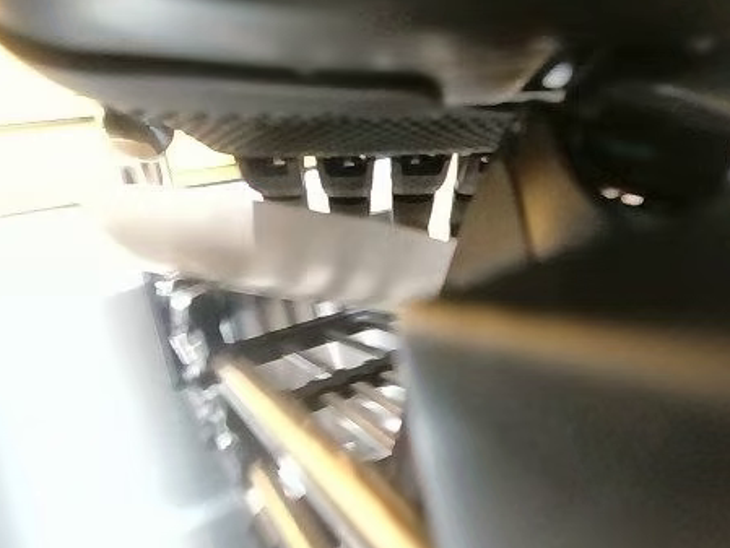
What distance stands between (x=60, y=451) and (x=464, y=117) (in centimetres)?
38.9

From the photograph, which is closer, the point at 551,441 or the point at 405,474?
the point at 551,441

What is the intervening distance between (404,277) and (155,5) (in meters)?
0.068

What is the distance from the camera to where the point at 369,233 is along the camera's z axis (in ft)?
0.352

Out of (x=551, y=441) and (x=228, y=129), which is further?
(x=228, y=129)

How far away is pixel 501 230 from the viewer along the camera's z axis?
64 mm

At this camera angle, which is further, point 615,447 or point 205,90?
point 205,90

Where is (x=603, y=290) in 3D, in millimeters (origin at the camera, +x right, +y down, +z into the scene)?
(26, 2, 52)

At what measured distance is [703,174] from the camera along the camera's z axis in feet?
0.185

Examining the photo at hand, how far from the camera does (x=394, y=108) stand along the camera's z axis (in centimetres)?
6.7

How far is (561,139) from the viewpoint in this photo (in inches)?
2.42

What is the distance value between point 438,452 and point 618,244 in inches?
1.27

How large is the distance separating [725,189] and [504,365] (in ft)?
0.106

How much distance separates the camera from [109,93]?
6.7 cm

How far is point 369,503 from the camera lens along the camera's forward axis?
0.075 m

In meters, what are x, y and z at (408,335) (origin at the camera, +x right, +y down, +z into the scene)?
(0.006, 0.008, 0.066)

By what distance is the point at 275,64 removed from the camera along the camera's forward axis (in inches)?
2.39

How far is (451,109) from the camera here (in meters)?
0.067

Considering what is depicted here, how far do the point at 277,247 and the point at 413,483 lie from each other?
5.7cm

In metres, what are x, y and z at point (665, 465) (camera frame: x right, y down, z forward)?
(0.024, 0.015, 0.038)
